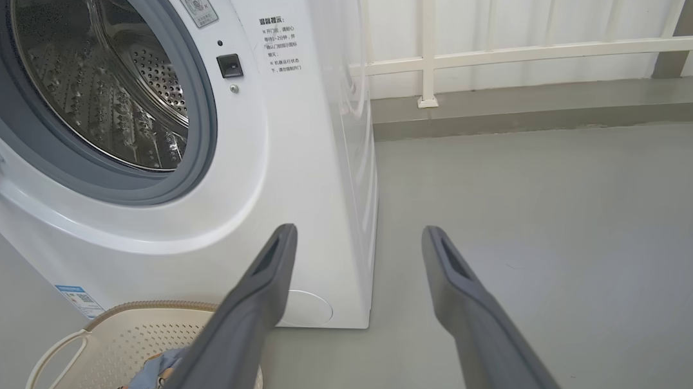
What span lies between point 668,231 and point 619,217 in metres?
0.08

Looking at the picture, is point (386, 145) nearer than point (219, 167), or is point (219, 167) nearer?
point (219, 167)

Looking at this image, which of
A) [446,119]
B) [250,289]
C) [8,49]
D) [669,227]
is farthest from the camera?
[446,119]

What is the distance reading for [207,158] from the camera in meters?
0.38

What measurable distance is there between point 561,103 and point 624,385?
0.86 m

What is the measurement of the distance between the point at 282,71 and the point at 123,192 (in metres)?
0.30

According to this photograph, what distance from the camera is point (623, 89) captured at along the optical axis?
1023mm

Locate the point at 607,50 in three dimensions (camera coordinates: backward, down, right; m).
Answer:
(-0.936, -0.442, 0.799)

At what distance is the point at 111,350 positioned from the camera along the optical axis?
1.631 ft

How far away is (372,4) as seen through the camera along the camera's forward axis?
972 mm

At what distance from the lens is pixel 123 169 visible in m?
0.45

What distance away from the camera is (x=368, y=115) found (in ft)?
2.09

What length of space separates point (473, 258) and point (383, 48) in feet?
2.44

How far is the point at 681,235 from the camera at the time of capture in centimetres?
60.2

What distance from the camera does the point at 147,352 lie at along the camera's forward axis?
53.9 centimetres

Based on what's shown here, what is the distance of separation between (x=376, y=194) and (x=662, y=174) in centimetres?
70.4

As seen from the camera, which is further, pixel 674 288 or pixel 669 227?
pixel 669 227

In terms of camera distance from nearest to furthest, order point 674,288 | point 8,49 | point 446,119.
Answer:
point 8,49 → point 674,288 → point 446,119

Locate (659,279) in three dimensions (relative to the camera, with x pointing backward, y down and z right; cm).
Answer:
(-53.9, 14.8, 54.3)

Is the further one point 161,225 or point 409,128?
point 409,128

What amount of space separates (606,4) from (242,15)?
114.3 cm

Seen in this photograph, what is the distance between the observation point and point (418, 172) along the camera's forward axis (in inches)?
35.87

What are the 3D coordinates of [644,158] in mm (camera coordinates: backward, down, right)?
(-814, -94, 784)
